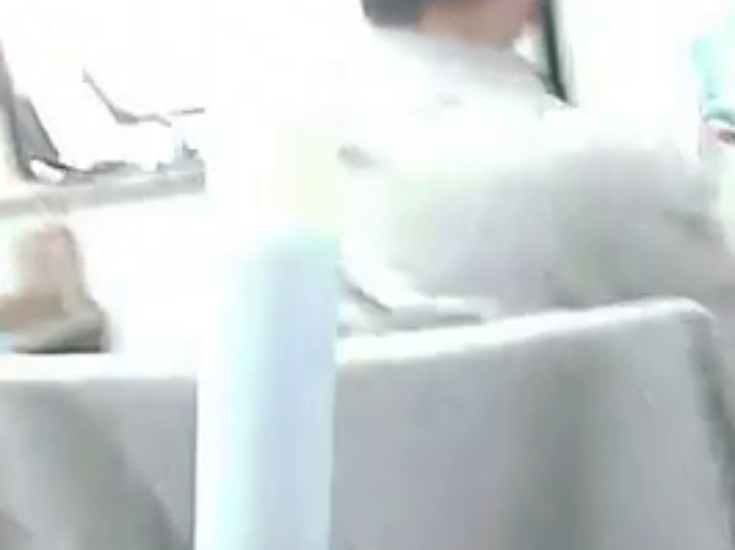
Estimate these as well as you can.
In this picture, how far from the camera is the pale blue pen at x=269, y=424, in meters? 0.125m
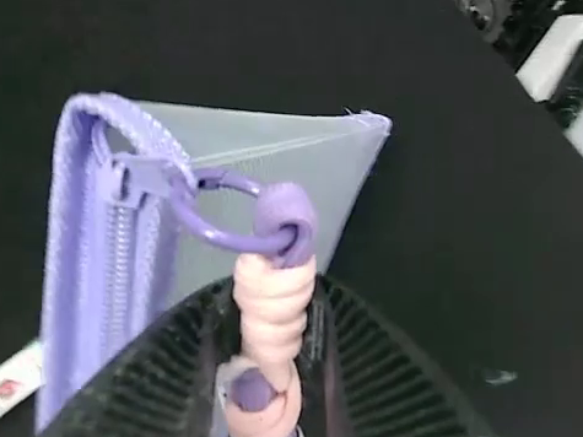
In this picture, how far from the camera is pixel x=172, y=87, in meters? 0.311m
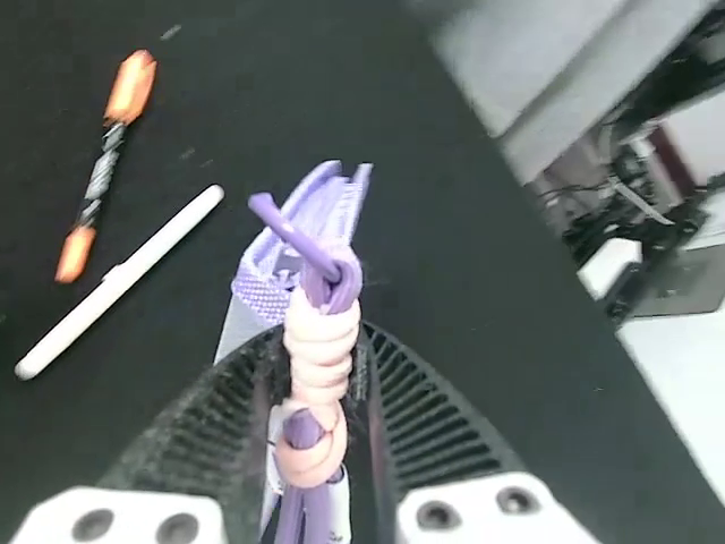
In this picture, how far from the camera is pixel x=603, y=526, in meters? 0.401m
